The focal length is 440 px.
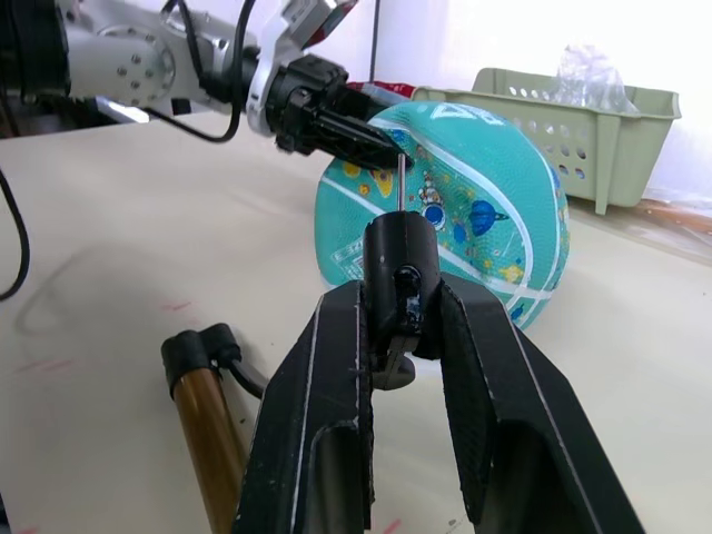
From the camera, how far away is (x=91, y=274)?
1.222ft

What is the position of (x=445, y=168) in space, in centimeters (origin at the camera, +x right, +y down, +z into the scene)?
(5.0, -5.3, 24.6)

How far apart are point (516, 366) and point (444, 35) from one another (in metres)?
0.965

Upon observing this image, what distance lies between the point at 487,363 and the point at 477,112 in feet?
0.752

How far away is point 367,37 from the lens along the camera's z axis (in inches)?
41.28

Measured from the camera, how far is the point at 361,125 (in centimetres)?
28.7

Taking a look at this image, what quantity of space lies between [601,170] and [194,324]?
45.1 cm

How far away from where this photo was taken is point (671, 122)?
442mm

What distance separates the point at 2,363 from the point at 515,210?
34.1cm

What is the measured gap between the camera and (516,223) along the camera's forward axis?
22.7 cm

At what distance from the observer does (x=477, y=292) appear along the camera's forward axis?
0.281 feet

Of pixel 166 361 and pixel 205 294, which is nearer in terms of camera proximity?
pixel 166 361

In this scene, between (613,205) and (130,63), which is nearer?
(130,63)

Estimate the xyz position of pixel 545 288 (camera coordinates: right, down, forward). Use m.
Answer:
(0.107, 0.015, 0.247)

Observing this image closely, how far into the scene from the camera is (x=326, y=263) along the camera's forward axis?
311mm

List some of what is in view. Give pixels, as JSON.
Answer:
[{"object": "needle", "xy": [401, 177]}]

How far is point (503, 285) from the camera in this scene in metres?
0.231

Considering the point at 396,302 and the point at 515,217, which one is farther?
the point at 515,217
